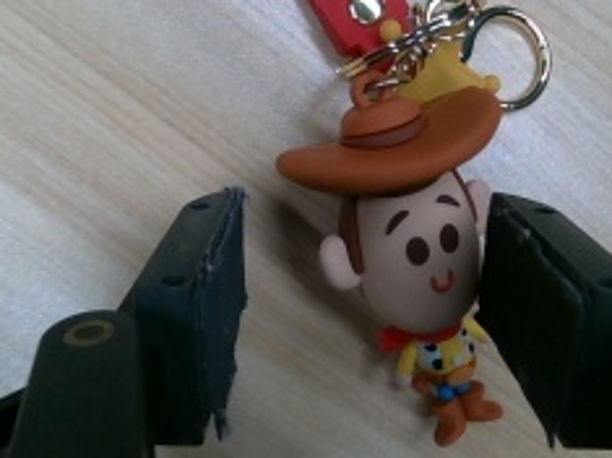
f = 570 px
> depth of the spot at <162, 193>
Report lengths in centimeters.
11.4 centimeters from the camera.
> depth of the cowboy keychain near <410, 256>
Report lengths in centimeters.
8.8 centimeters from the camera.
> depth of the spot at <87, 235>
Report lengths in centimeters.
11.1 centimeters from the camera.
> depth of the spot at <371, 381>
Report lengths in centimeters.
12.2 centimeters from the camera.
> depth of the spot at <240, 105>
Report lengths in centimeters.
11.6 centimeters from the camera.
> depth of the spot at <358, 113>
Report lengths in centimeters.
10.0 centimeters from the camera.
